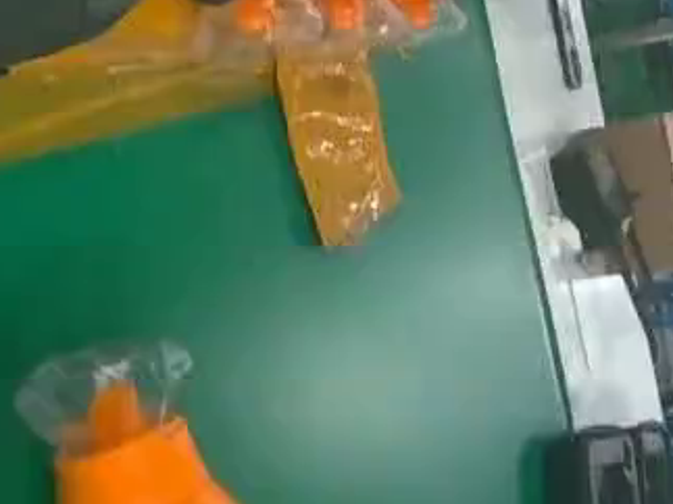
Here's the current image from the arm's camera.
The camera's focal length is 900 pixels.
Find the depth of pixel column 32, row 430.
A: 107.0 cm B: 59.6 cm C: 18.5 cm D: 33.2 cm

D

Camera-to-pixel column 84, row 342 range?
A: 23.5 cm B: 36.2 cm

B

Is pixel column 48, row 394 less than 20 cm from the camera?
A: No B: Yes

A

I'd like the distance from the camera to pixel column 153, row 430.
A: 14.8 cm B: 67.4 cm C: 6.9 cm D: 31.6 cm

D

